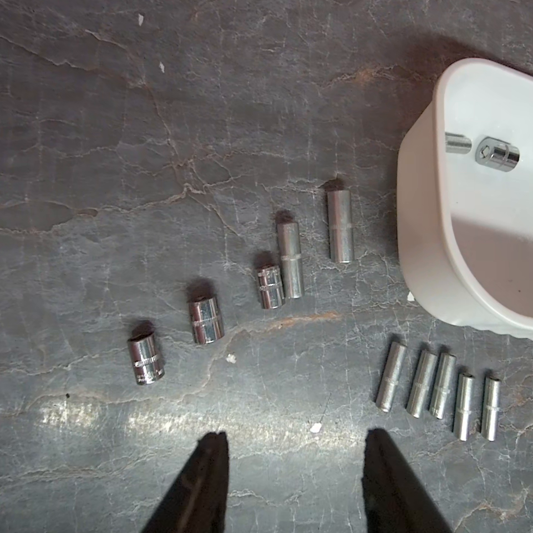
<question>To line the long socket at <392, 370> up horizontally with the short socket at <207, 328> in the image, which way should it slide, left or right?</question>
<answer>left</answer>
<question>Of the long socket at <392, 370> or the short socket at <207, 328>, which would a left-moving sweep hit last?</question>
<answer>the short socket</answer>
